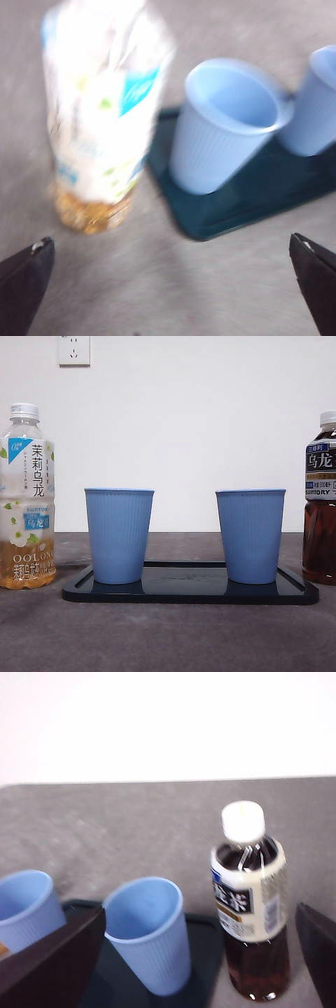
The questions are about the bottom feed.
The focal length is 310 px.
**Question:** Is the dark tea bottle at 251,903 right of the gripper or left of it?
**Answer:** right

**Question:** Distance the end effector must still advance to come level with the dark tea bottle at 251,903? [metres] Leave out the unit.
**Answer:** 0.103

